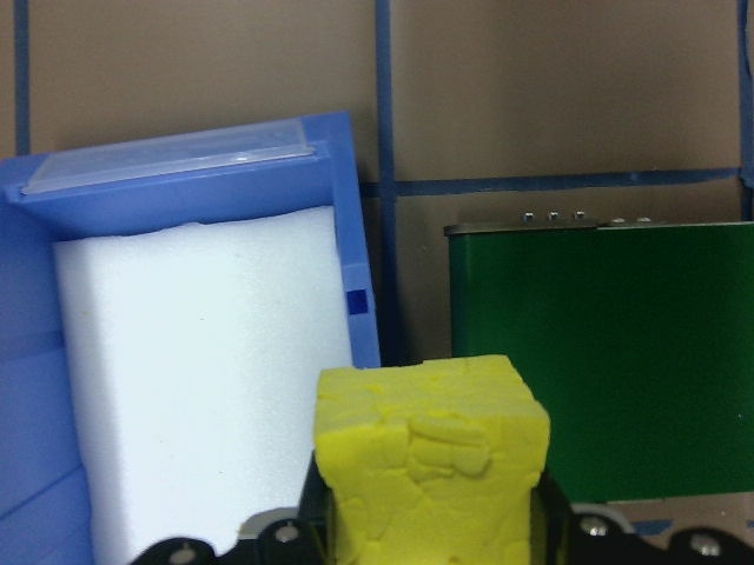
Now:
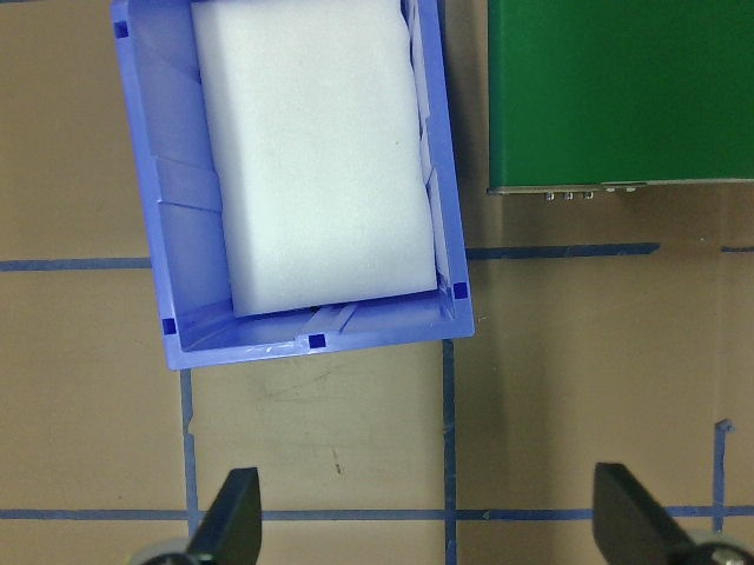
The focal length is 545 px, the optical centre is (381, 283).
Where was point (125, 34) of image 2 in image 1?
out of view
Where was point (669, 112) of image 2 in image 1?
[688, 409]
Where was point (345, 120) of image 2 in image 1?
[262, 395]
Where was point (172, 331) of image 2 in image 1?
out of view
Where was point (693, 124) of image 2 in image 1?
[719, 424]
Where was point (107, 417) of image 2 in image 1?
out of view
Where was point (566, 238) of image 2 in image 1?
hidden
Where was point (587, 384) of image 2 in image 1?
out of view
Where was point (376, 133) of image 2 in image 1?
[303, 411]
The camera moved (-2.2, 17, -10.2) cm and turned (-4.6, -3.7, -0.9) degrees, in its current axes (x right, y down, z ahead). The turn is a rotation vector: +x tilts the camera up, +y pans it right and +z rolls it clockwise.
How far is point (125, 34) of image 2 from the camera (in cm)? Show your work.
Same point in image 1: out of view, so can't triangulate
Depth by eye ≈ 33.8 cm
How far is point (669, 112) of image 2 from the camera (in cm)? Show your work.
Same point in image 1: (688, 409)
Lens distortion: small
Without the rotation = (688, 409) rotated by (4.6, 3.7, 0.9) degrees = (729, 373)
Parallax in y = 373 - 112 = 261 px
Pixels from centre = 373 - 283 = 90 px
Depth = (focal length * move down - pixels from centre * move ahead) / parallax = (545 * 17 - 90 * (-10.2)) / 261 = (9265 - (-918)) / 261 = 10183 / 261 = 39.0 cm
